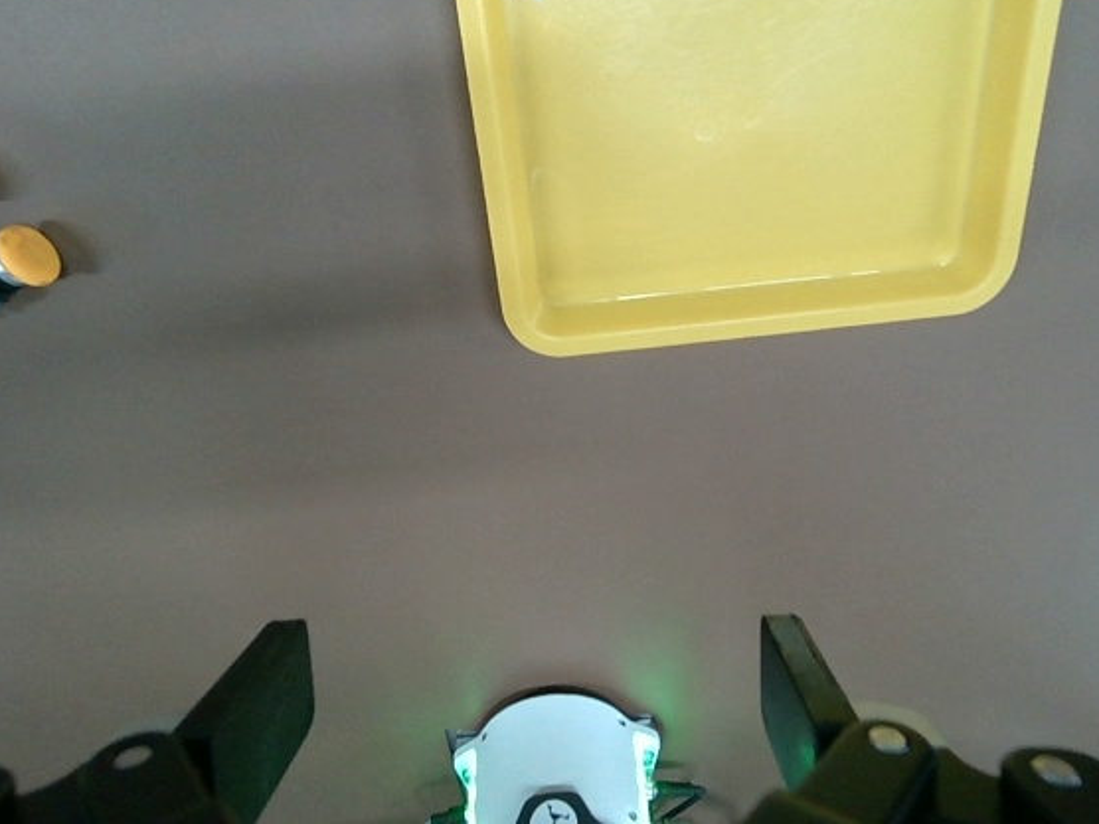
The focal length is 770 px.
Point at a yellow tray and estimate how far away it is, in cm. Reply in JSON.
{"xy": [756, 93], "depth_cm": 45.6}
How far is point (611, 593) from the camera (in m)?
0.63
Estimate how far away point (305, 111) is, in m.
0.45
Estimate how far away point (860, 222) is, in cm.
49.6
